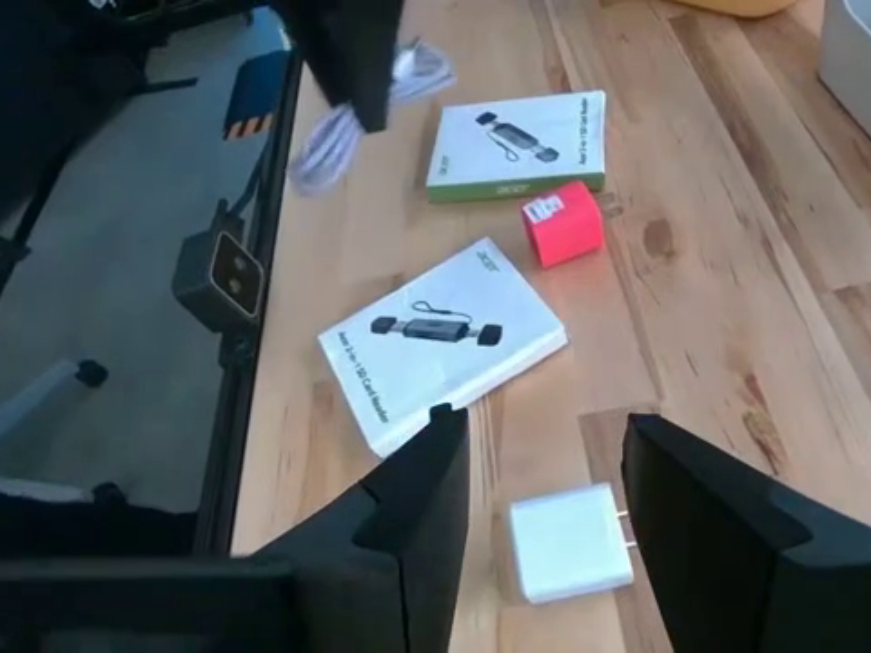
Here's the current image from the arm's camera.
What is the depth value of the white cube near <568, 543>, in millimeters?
I'd say 235 mm.
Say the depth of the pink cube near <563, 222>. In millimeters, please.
About 323 mm.
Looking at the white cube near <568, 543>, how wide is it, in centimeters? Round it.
Close to 4 cm.
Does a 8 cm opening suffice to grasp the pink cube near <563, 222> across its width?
yep
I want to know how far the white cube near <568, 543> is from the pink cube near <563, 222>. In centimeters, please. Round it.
They're about 17 cm apart.
